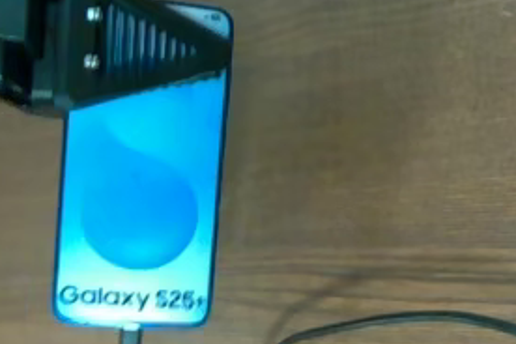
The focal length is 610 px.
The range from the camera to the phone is 289 mm.
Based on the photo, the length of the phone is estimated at 113 mm.
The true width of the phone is 72 mm.
